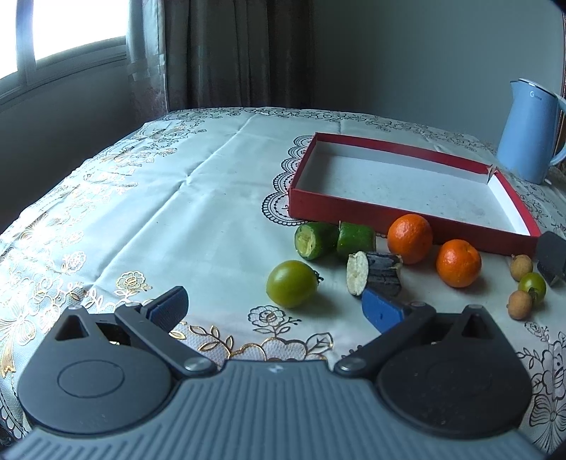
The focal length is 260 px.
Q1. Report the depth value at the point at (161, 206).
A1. I'd say 11.5 in.

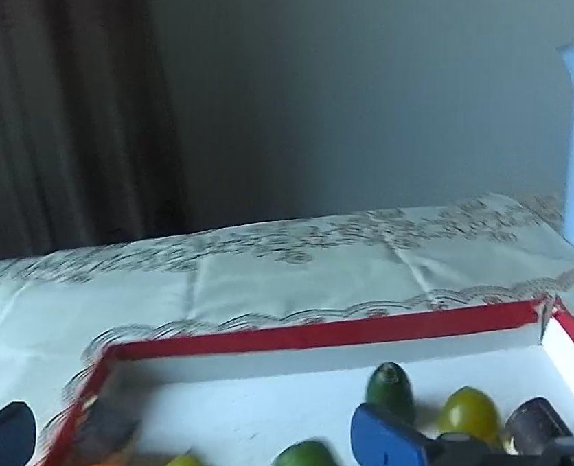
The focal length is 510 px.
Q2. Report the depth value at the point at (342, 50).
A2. I'd say 44.7 in.

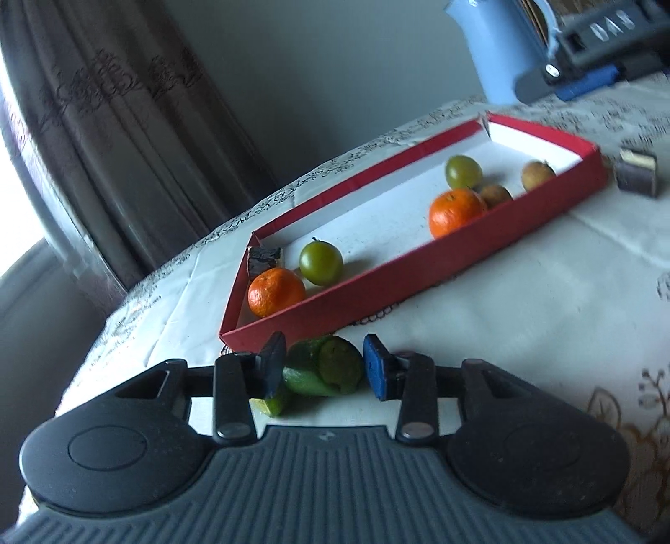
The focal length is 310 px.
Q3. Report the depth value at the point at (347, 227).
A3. I'd say 12.5 in.

